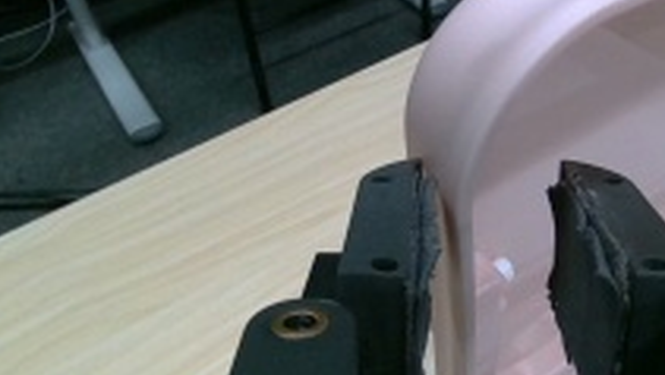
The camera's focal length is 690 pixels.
### Given 73 centimetres, is the point at x=61, y=313 nearer the camera than that?
yes

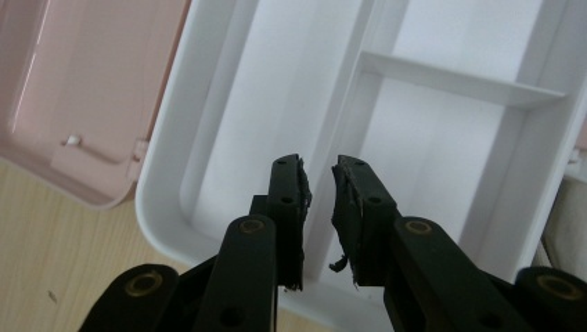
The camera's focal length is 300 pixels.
### Given 40 centimetres, is the point at x=72, y=64 nearer the camera than that?
yes

